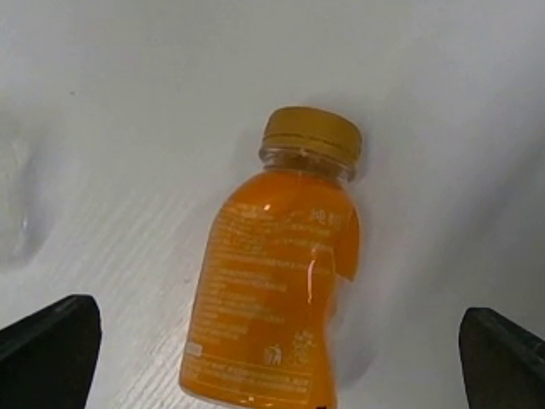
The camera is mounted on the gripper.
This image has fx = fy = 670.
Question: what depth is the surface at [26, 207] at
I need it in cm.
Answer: Estimated at 30.7 centimetres.

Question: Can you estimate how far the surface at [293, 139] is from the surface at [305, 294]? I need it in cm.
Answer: Looks like 6.3 centimetres.

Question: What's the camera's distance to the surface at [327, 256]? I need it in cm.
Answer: Around 23.9 centimetres.

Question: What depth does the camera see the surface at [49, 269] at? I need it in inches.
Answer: 12.0 inches.

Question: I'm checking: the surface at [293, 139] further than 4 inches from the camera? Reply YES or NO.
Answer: YES.

